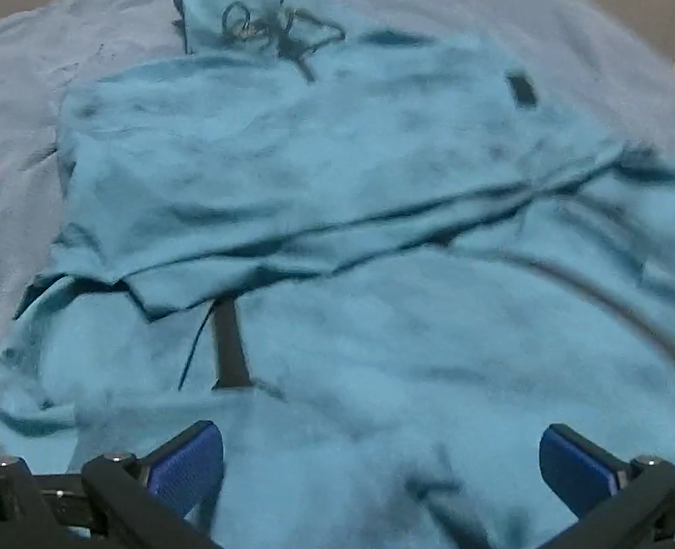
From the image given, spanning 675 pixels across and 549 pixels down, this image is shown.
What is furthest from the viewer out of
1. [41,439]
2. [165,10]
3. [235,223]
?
[165,10]

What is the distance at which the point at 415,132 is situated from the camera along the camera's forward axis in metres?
0.53

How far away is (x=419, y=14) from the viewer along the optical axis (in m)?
0.84

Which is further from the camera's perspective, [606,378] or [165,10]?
[165,10]

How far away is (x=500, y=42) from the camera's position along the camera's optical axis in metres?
0.77

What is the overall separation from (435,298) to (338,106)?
0.30 m

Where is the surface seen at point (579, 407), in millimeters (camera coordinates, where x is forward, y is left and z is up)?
(277, -145, -79)

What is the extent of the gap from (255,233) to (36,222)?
213mm

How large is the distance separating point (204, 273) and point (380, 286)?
13.0 cm

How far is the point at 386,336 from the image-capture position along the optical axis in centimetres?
33.5

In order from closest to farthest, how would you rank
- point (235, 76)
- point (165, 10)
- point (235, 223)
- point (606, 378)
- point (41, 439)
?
point (41, 439) < point (606, 378) < point (235, 223) < point (235, 76) < point (165, 10)

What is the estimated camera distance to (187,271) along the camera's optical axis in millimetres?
371

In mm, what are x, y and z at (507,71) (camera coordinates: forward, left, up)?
(617, -219, 273)

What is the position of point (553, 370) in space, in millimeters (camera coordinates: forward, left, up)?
(302, -138, -60)

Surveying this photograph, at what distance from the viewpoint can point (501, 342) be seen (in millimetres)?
327

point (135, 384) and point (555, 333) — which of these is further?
point (555, 333)

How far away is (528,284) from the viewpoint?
0.37 meters

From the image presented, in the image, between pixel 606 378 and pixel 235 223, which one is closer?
pixel 606 378

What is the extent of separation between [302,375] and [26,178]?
0.37 metres

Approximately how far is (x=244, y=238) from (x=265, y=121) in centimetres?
19.1

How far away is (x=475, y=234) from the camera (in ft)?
1.40

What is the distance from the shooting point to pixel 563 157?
48.8 cm

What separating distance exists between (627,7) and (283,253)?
2.70m
